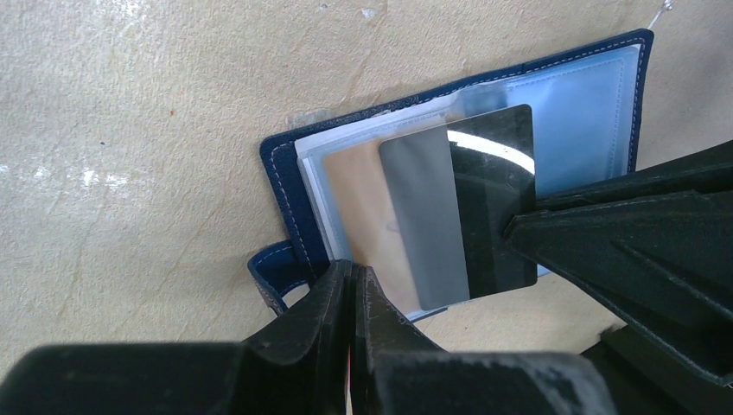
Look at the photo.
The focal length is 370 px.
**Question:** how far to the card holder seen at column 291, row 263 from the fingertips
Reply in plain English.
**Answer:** The straight-line distance between the gripper tips and the card holder seen at column 291, row 263 is 2.4 cm.

